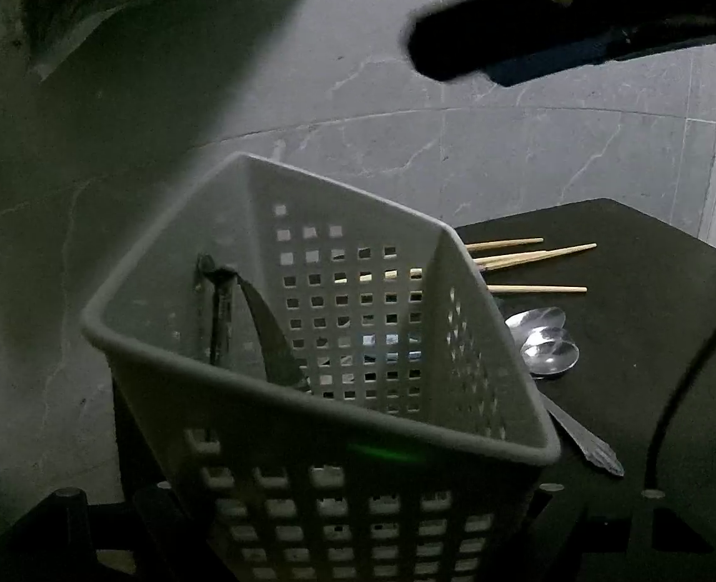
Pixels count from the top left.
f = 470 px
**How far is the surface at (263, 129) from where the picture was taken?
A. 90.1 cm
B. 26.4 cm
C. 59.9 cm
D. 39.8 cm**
D. 39.8 cm

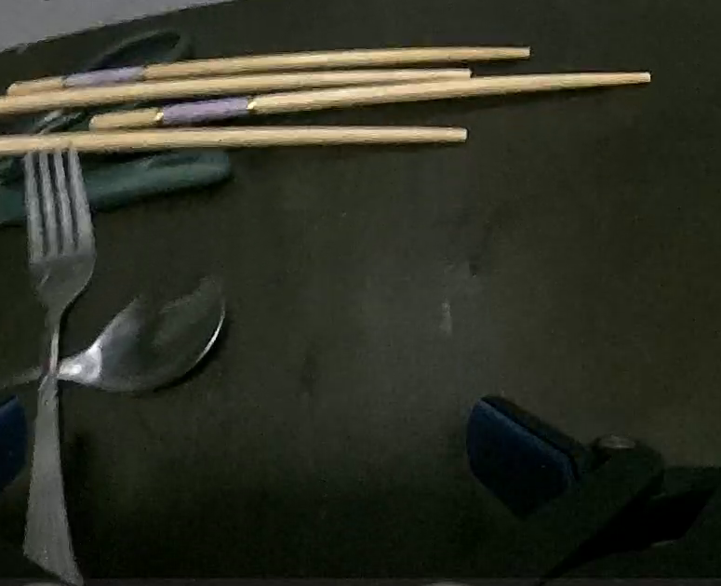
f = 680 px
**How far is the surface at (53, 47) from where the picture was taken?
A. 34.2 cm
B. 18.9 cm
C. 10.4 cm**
A. 34.2 cm

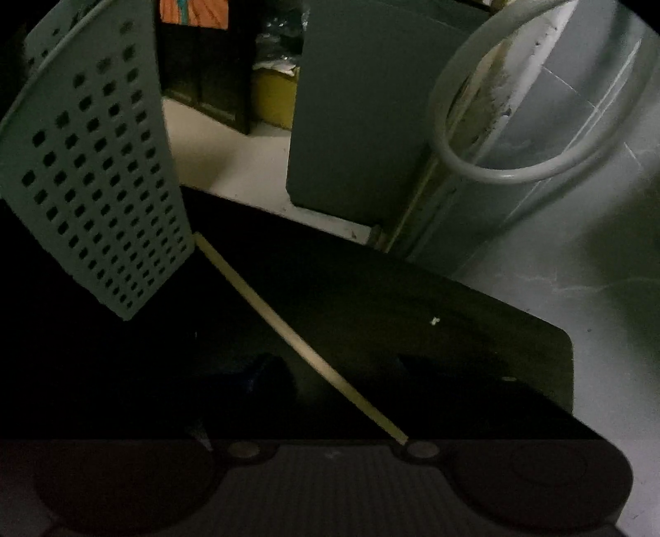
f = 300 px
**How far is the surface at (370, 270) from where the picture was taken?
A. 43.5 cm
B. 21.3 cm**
B. 21.3 cm

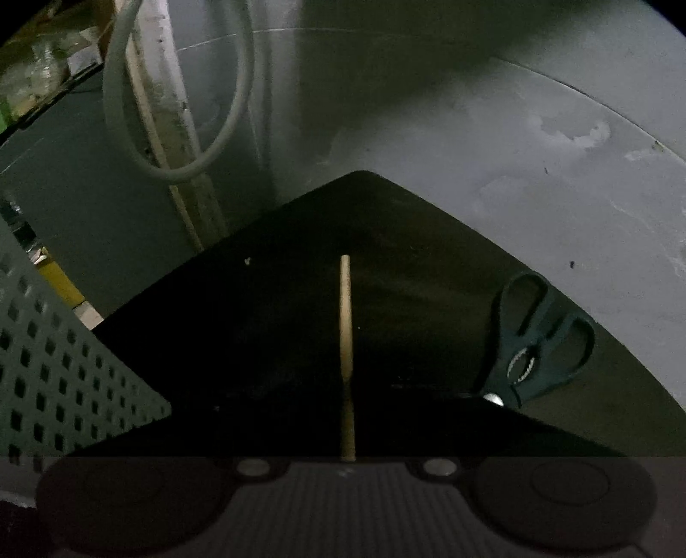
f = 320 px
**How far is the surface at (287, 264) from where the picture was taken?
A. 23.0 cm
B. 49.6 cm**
A. 23.0 cm

